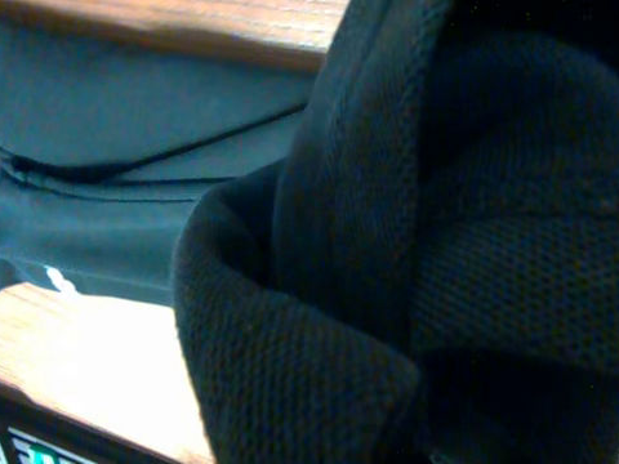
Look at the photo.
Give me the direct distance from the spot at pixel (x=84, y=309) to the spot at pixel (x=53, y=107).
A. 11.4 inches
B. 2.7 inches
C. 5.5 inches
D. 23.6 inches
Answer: C
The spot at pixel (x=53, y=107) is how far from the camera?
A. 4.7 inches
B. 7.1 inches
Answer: B
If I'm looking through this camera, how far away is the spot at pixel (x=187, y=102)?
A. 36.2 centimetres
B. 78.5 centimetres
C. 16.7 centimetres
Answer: C
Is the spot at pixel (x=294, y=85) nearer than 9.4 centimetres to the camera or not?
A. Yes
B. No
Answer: B
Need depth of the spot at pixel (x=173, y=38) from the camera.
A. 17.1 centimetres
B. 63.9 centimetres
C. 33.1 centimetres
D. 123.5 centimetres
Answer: A
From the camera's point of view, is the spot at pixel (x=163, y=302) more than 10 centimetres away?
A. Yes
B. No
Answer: A
